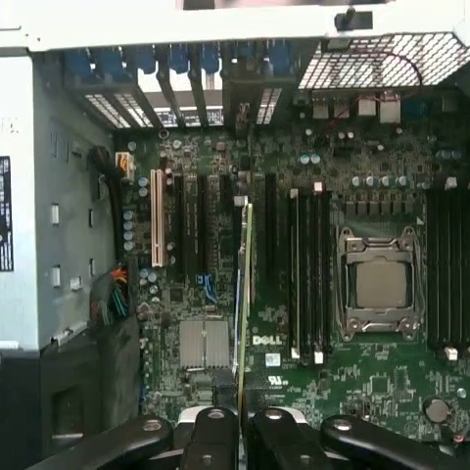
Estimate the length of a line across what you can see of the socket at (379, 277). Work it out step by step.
True size: about 8.4 cm
Edges: (379, 238), (381, 332)
Size in the image = sqrt((381 - 379)^2 + (332 - 238)^2) = 94 px
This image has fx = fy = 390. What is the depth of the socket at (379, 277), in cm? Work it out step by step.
Depth = focal length * true size / size in the image = 390 * 8.4 / 94 = 34.9 cm
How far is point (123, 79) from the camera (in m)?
0.246
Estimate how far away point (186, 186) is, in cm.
35.5
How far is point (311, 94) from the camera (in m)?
0.323
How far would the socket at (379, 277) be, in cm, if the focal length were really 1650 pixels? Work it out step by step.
Depth = focal length * true size / size in the image = 1650 * 8.4 / 94 = 147.4 cm
